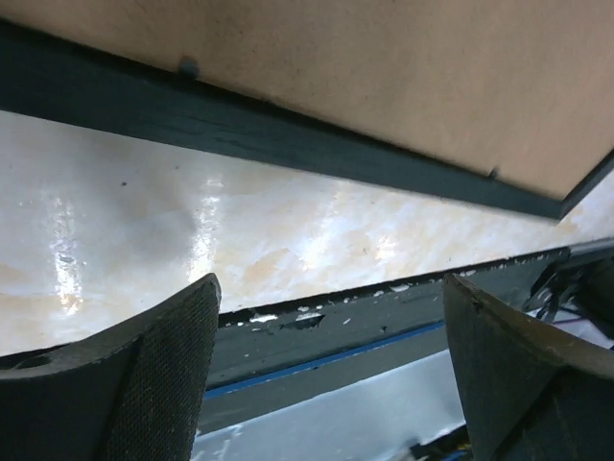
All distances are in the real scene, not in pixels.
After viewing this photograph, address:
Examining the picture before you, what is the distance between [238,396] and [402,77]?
0.208 m

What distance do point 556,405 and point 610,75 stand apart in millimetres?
194

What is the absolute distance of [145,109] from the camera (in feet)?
0.360

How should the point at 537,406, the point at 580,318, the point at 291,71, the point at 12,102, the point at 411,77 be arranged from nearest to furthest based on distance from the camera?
the point at 537,406 → the point at 12,102 → the point at 291,71 → the point at 411,77 → the point at 580,318

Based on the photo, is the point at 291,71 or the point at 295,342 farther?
the point at 295,342

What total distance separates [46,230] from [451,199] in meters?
0.175

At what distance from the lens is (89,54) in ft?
0.318

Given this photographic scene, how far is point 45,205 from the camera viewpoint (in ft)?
0.393

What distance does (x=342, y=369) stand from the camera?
30.6 cm

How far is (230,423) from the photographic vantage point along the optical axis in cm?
28.2

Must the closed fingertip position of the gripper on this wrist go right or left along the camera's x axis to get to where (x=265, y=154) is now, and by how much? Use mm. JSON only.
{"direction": "left", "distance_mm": 23}

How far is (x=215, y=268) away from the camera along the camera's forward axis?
0.561 ft

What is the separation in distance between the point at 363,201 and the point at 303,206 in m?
0.030

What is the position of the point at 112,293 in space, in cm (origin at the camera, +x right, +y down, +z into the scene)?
(-7.1, 2.3, 15.6)

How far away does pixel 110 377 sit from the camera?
0.076m

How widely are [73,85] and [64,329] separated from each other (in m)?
0.099

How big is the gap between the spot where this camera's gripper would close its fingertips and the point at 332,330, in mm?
120

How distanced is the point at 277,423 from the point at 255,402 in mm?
62

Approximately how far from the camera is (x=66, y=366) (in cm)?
7.1

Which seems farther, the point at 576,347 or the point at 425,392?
the point at 425,392

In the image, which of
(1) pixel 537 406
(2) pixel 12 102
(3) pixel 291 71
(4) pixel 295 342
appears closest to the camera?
(1) pixel 537 406

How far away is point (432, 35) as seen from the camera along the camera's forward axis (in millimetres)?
130

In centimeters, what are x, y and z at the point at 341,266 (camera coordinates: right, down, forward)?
(1.8, 1.8, 21.3)

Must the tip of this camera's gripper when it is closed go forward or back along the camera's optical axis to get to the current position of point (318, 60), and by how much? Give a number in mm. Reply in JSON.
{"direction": "back", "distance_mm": 28}

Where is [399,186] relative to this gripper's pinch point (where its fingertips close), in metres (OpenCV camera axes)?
(0.032, -0.039, 0.035)

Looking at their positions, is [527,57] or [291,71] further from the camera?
[527,57]

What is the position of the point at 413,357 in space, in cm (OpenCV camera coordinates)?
(9.4, 11.3, 36.1)
